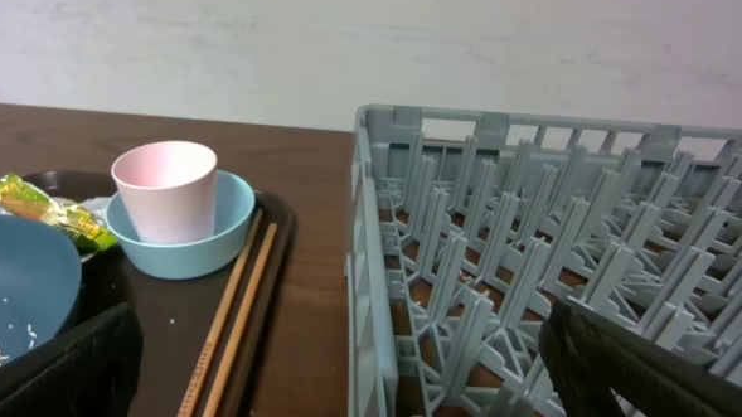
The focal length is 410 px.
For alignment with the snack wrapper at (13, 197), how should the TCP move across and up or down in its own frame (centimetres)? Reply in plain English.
It's 27.1 centimeters left and 7.6 centimeters down.

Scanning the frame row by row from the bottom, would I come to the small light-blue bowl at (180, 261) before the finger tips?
No.

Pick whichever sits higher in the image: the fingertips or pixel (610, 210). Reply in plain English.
In the image, pixel (610, 210) appears higher than the fingertips.

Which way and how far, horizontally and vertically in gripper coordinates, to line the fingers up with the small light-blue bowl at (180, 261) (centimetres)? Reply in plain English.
You'd move 11.9 centimeters left and 10.9 centimeters down.

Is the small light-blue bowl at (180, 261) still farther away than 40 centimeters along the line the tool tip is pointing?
No.

